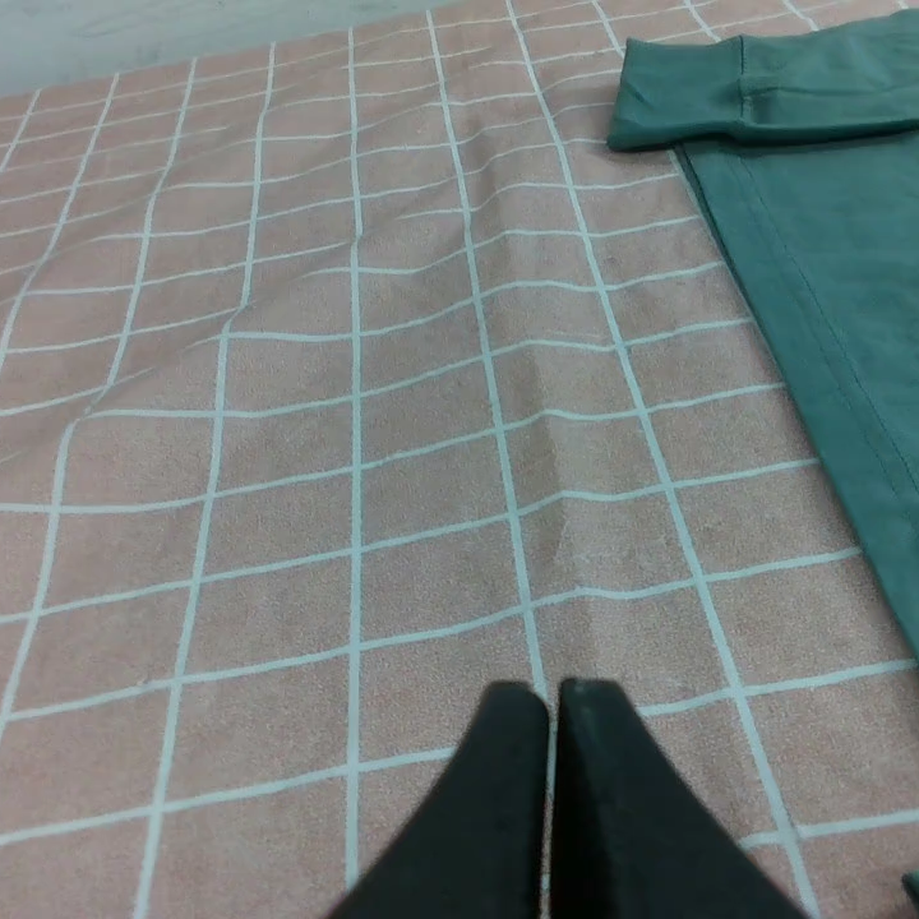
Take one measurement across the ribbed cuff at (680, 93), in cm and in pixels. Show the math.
Real size ≈ 5.4 cm
Edges: (617, 95), (739, 93)
Size in the image = √((739 - 617)² + (95 - 93)²) = 122 px
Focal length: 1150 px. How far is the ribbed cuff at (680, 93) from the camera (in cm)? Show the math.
Distance from the camera = focal length × real size / size in the image = 1150 × 5.4 / 122 = 50.9 cm
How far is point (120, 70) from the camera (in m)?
0.726
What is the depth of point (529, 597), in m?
0.308
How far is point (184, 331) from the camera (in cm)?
45.2
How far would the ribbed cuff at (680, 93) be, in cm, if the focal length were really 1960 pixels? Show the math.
Distance from the camera = focal length × real size / size in the image = 1960 × 5.4 / 122 = 86.8 cm
